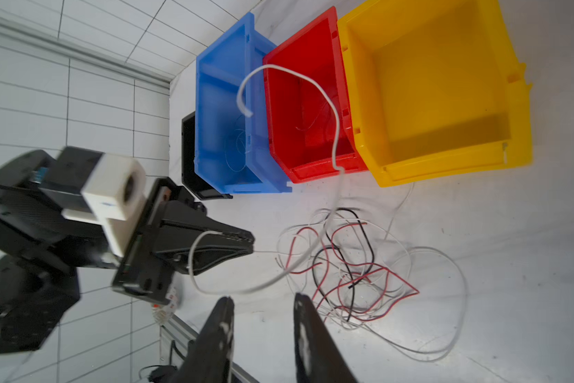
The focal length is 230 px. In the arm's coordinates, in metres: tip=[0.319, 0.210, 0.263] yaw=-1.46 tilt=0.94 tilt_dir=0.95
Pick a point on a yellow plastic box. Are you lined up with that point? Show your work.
Yellow plastic box: pixel (439, 90)
Spot straight below the gripper: (417, 242)
Error right in the image ≈ 0.032 m
Error up in the image ≈ 0.157 m
Image right, in the arm's axes = (cos(yaw), sin(yaw)) = (cos(-1.46), sin(-1.46)) = (0.111, -0.994)
Image up, in the arm's axes = (-sin(yaw), cos(yaw)) = (0.994, 0.111)
Move = error right × image right + error up × image up = 0.032 × (0.111, -0.994) + 0.157 × (0.994, 0.111) = (0.160, -0.014) m
Goal = tip + move = (0.319, 0.210) + (0.160, -0.014) = (0.479, 0.196) m
Length of the move = √(0.160² + (-0.014)²) = 0.161 m
Lined up (within 0.02 m)? 0.161 ≥ 0.02, so no
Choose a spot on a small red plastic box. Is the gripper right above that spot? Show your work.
Small red plastic box: pixel (301, 117)
Spot straight below the gripper: (417, 242)
Error right in the image ≈ -0.150 m
Error up in the image ≈ 0.172 m
Image right, in the arm's axes = (cos(yaw), sin(yaw)) = (cos(-1.46), sin(-1.46)) = (0.111, -0.994)
Image up, in the arm's axes = (-sin(yaw), cos(yaw)) = (0.994, 0.111)
Move = error right × image right + error up × image up = -0.150 × (0.111, -0.994) + 0.172 × (0.994, 0.111) = (0.154, 0.168) m
Goal = tip + move = (0.319, 0.210) + (0.154, 0.168) = (0.473, 0.378) m
Length of the move = √(0.154² + 0.168²) = 0.228 m
Lined up (within 0.02 m)? 0.228 ≥ 0.02, so no
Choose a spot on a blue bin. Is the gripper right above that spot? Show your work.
Blue bin: pixel (234, 163)
Spot straight below the gripper: (417, 242)
Error right in the image ≈ -0.298 m
Error up in the image ≈ 0.115 m
Image right, in the arm's axes = (cos(yaw), sin(yaw)) = (cos(-1.46), sin(-1.46)) = (0.111, -0.994)
Image up, in the arm's axes = (-sin(yaw), cos(yaw)) = (0.994, 0.111)
Move = error right × image right + error up × image up = -0.298 × (0.111, -0.994) + 0.115 × (0.994, 0.111) = (0.081, 0.309) m
Goal = tip + move = (0.319, 0.210) + (0.081, 0.309) = (0.400, 0.519) m
Length of the move = √(0.081² + 0.309²) = 0.319 m
Lined up (within 0.02 m)? 0.319 ≥ 0.02, so no
